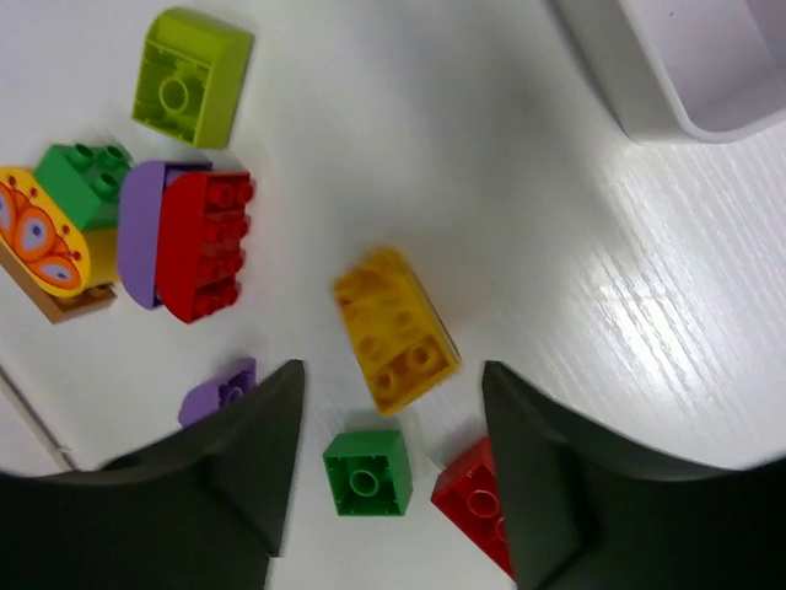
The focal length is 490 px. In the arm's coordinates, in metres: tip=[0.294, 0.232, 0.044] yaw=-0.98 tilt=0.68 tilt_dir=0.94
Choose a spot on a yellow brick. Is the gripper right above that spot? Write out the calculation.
Yellow brick: pixel (405, 349)
Going straight down, the gripper lands at: (413, 344)
Gap right in the picture: about -0.003 m
Gap up in the picture: about -0.001 m
Picture right, in the arm's axes = (cos(yaw), sin(yaw)) = (cos(-0.98), sin(-0.98)) = (0.557, -0.830)
Picture up, in the arm's axes = (-sin(yaw), cos(yaw)) = (0.830, 0.557)
Move = gap right * picture right + gap up * picture up = -0.003 * (0.557, -0.830) + (-0.001) * (0.830, 0.557) = (-0.003, 0.002) m
Target = tip + move = (0.294, 0.232) + (-0.003, 0.002) = (0.291, 0.234) m
Length of the move = sqrt((-0.003)^2 + 0.002^2) = 0.004 m
Lined up (within 0.02 m)? 0.004 < 0.02, so yes
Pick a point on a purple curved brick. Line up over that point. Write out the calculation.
Purple curved brick: pixel (145, 183)
Going straight down, the gripper lands at: (413, 344)
Gap right in the picture: about -0.110 m
Gap up in the picture: about 0.057 m
Picture right, in the arm's axes = (cos(yaw), sin(yaw)) = (cos(-0.98), sin(-0.98)) = (0.557, -0.830)
Picture up, in the arm's axes = (-sin(yaw), cos(yaw)) = (0.830, 0.557)
Move = gap right * picture right + gap up * picture up = -0.110 * (0.557, -0.830) + 0.057 * (0.830, 0.557) = (-0.014, 0.123) m
Target = tip + move = (0.294, 0.232) + (-0.014, 0.123) = (0.280, 0.355) m
Length of the move = sqrt((-0.014)^2 + 0.123^2) = 0.124 m
Lined up before the move (within 0.02 m)? 0.124 >= 0.02, so no
